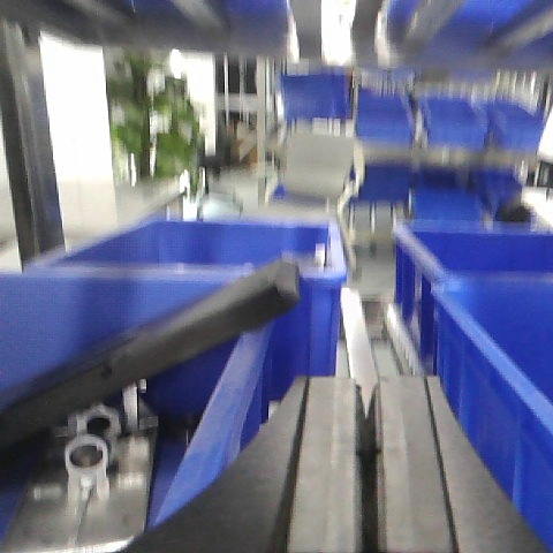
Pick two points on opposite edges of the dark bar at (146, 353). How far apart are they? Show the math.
Physical span ≈ 4.0 cm
Opposite edges: (136, 331), (156, 373)
Apparent span = sqrt((156 - 136)^2 + (373 - 331)^2) = 47 px
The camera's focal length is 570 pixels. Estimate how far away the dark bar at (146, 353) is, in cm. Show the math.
Depth = focal length * physical span / apparent span = 570 * 4.0 / 47 = 48.5 cm
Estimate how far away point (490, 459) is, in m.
0.462
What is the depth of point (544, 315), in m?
0.649
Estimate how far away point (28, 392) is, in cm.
48.6
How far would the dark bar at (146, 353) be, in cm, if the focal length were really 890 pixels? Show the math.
Depth = focal length * physical span / apparent span = 890 * 4.0 / 47 = 75.7 cm
